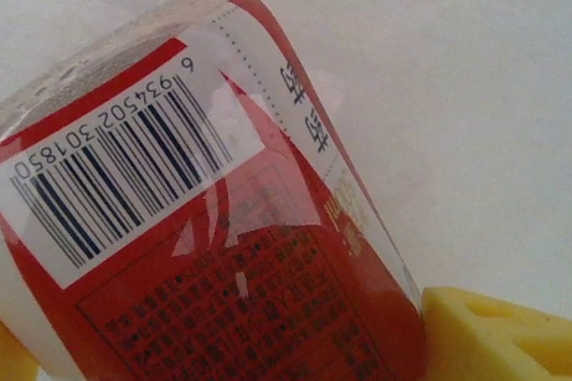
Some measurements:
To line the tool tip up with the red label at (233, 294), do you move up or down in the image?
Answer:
up
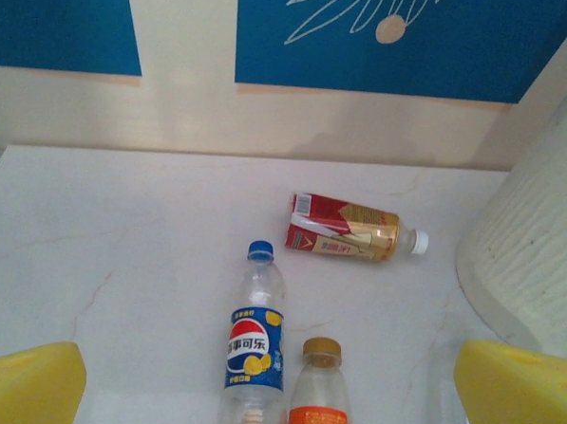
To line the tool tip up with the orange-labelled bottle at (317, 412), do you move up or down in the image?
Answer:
down
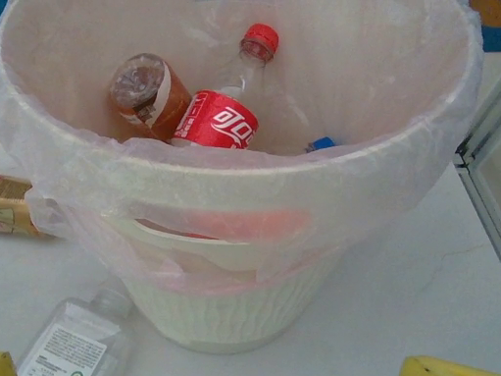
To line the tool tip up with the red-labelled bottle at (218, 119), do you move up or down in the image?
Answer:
up
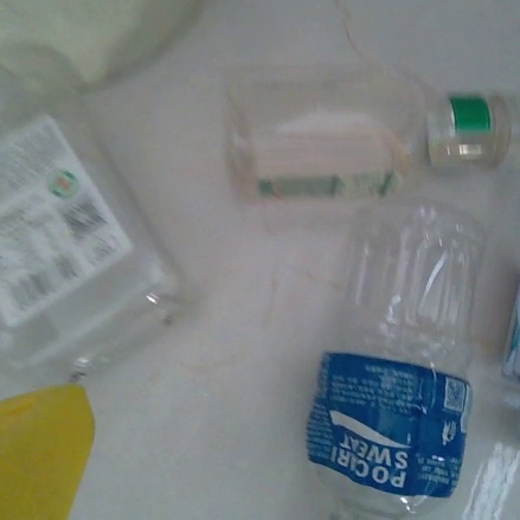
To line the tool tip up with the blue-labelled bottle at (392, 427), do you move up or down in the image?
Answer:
down
